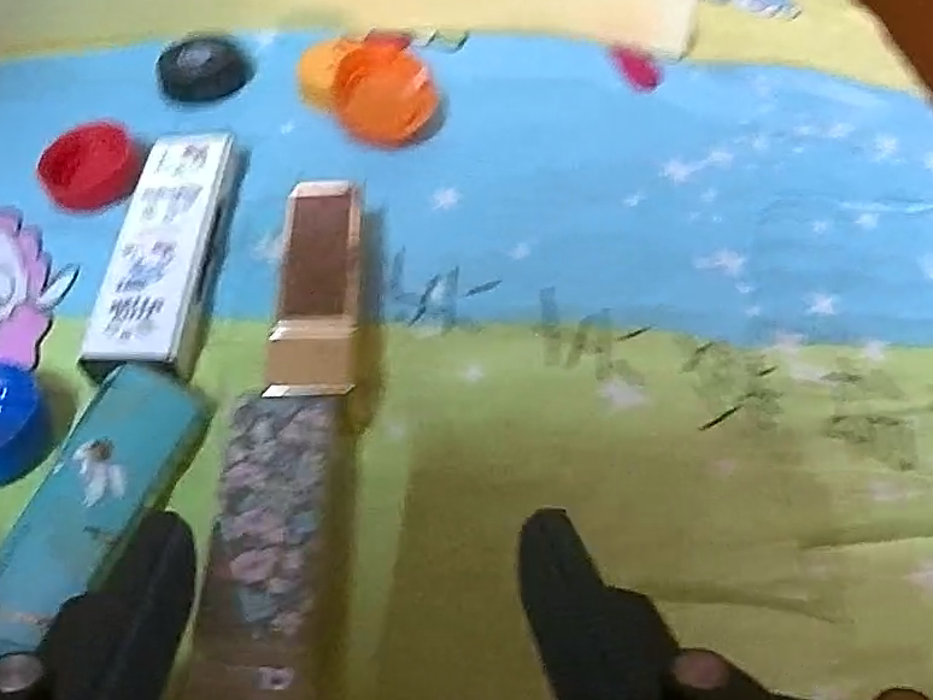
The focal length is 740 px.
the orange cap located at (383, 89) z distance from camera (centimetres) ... 21
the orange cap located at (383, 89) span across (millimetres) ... 32
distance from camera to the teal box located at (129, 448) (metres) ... 0.15
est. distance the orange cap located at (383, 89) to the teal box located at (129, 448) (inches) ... 5
